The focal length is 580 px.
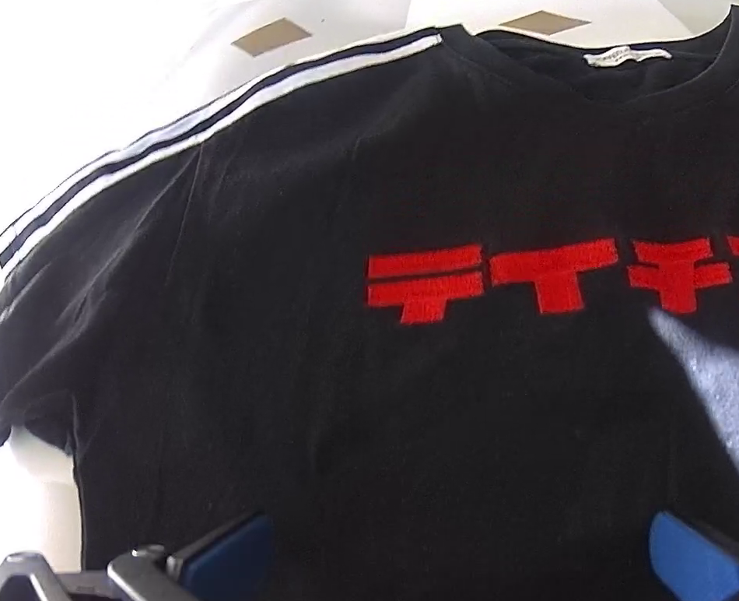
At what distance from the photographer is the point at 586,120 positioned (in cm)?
25.5

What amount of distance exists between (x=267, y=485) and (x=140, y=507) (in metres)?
0.054

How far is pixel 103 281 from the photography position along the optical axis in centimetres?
24.9

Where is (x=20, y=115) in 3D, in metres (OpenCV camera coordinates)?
(-0.324, -0.177, 0.443)

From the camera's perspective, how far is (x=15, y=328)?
0.242 metres

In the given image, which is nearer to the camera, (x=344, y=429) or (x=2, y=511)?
(x=344, y=429)

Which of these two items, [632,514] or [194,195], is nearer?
[632,514]

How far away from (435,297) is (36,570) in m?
0.167

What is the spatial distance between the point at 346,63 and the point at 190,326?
0.164 meters

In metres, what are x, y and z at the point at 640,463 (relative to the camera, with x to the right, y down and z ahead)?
(0.089, 0.053, 0.170)

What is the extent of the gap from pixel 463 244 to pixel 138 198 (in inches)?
6.64

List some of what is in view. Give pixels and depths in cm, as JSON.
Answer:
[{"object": "black cotton T-shirt", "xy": [421, 389], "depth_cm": 20.1}]

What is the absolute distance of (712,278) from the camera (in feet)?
0.661

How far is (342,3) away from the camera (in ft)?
1.354

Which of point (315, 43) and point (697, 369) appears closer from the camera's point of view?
point (697, 369)

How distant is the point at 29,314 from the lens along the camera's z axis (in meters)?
0.247

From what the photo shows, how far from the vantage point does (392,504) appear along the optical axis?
181 mm

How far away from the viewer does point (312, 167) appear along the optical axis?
0.868 ft
